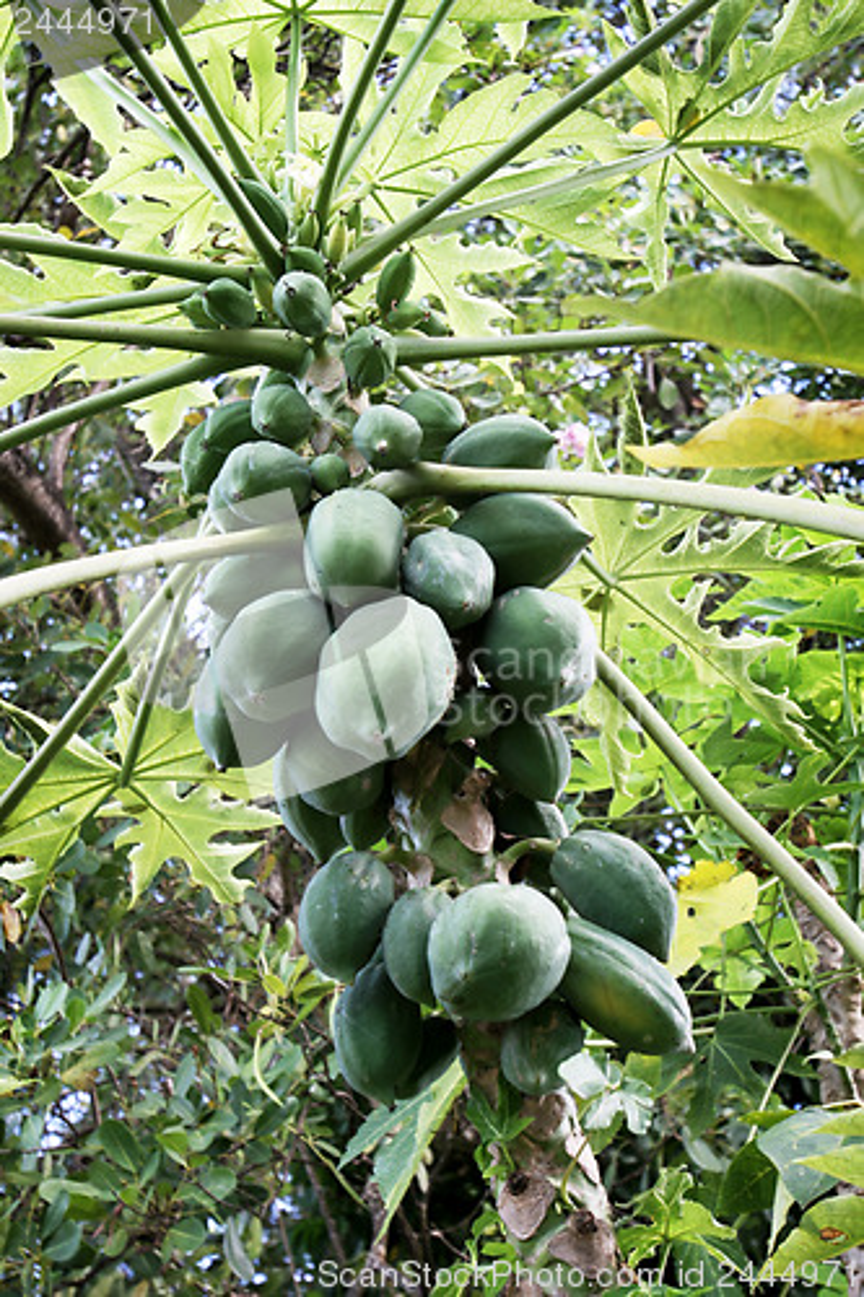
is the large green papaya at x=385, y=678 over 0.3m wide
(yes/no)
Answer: no
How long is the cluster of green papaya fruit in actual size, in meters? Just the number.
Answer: 0.86
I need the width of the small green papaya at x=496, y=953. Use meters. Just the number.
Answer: 0.13
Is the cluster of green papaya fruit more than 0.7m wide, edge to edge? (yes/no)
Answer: no
